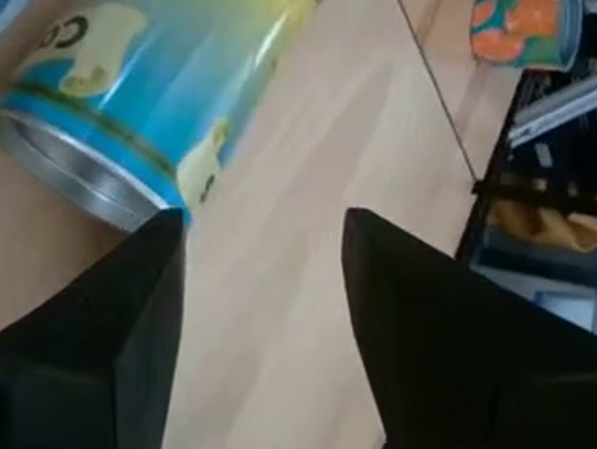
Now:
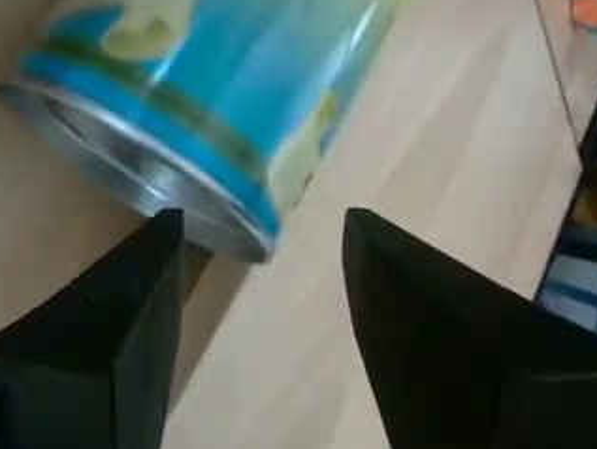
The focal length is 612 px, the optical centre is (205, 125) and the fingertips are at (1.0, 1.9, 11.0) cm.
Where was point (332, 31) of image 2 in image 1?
[223, 74]
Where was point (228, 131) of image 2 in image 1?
[151, 146]
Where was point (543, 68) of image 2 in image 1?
[428, 97]
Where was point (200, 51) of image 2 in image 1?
[130, 90]
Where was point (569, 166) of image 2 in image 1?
[461, 178]
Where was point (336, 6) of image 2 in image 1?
[227, 56]
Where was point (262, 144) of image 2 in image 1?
[174, 155]
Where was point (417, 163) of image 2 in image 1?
[314, 173]
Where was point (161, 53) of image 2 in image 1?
[101, 92]
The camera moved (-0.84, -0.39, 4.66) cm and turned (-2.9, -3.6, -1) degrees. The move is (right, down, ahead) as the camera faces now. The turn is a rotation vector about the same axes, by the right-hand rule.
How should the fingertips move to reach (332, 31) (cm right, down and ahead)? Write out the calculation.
Match in image 1: (223, 74)
Lens distortion: small
Corrected for the turn = (223, 74) rotated by (2.9, 3.6, 1) degrees = (263, 43)
Parallax in x = 263 − 332 = -69 px
Pixels from centre = 263 − 205 = 58 px
Depth = (focal length × move right − pixels from centre × move ahead) ÷ parallax = (612 × (-0.84) − 58 × 4.66) ÷ (-69) = (-514.08 − 270.28) ÷ (-69) = -784.36 ÷ (-69) = 11.4 cm
Right of the camera = (x − centre x) × depth ÷ focal length = (332 − 205) × 11.4 ÷ 612 = 2.4 cm
Down from the camera = (y − centre y) × depth ÷ focal length = (31 − 125) × 11.4 ÷ 612 = -1.8 cm
Offset = (right, down, depth) − fingertips = (2.4, -1.8, 11.4) − (1.0, 1.9, 11.0) = (1.4, -3.7, 0.4) cm
Is that point where the fingertips would close? no
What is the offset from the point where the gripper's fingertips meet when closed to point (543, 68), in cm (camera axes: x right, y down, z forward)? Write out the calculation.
Match in image 1: (428, 97)
Lens distortion: small
Corrected for the turn = (428, 97) rotated by (2.9, 3.6, 1) degrees = (474, 69)
Parallax in x = 474 − 543 = -69 px
Pixels from centre = 474 − 205 = 269 px
Depth = (focal length × move right − pixels from centre × move ahead) ÷ parallax = (612 × (-0.84) − 269 × 4.66) ÷ (-69) = (-514.08 − 1253.54) ÷ (-69) = -1767.62 ÷ (-69) = 25.6 cm
Right of the camera = (x − centre x) × depth ÷ focal length = (543 − 205) × 25.6 ÷ 612 = 14.1 cm
Down from the camera = (y − centre y) × depth ÷ focal length = (68 − 125) × 25.6 ÷ 612 = -2.4 cm
Offset = (right, down, depth) − fingertips = (14.1, -2.4, 25.6) − (1.0, 1.9, 11.0) = (13.1, -4.3, 14.6) cm
Is that point where the fingertips would close? no
